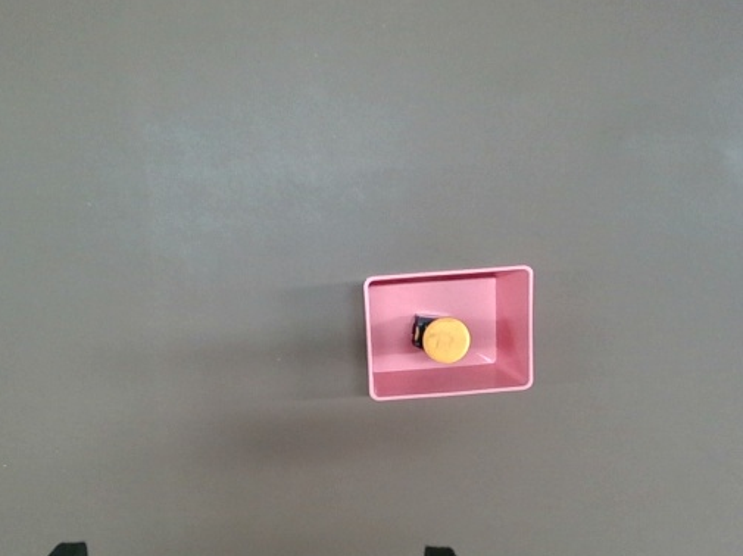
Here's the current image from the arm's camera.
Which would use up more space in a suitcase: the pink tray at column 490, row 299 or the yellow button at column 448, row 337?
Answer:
the pink tray
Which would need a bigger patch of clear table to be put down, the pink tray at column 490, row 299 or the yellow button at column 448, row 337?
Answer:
the pink tray
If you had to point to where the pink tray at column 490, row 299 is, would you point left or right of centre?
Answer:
right
